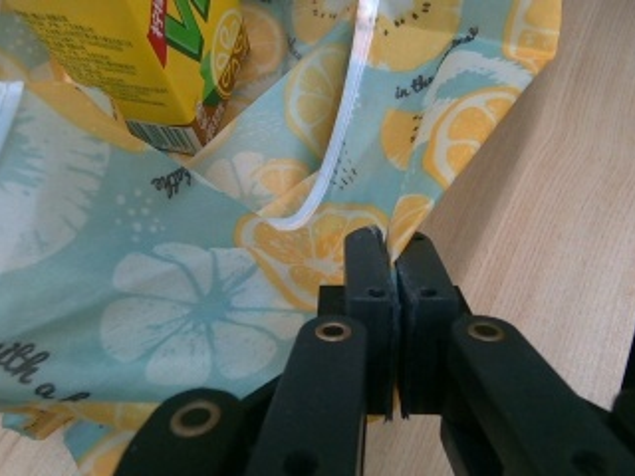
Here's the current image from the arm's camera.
Input: Can you tell how far the spot at x=126, y=34 is from the camera?
Output: 127 mm
Input: camera to the yellow carton @ x=149, y=62 longer than camera to the spot at x=465, y=207?
Output: no
Input: hey which is further back, the spot at x=195, y=379 or the spot at x=495, y=151
Output: the spot at x=495, y=151
